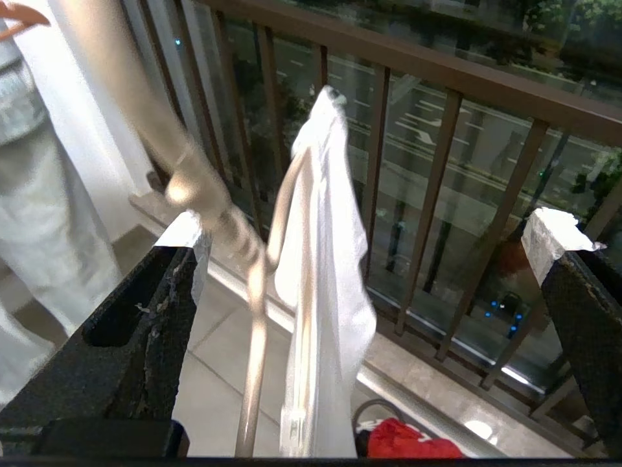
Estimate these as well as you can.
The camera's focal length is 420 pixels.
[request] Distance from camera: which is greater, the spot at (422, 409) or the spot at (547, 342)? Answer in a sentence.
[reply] My answer is the spot at (422, 409).
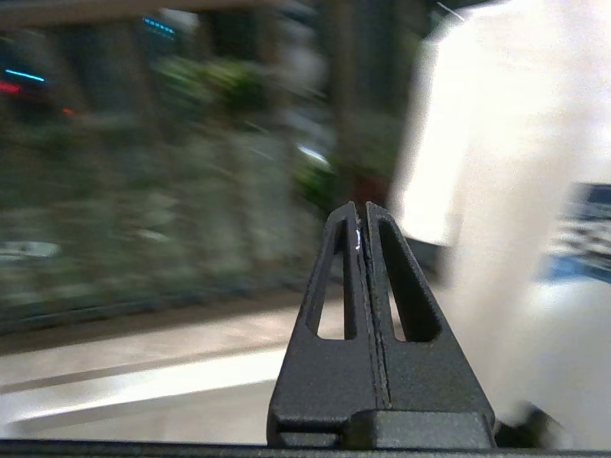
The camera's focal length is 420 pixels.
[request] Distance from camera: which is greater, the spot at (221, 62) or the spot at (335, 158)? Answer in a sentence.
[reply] My answer is the spot at (335, 158).
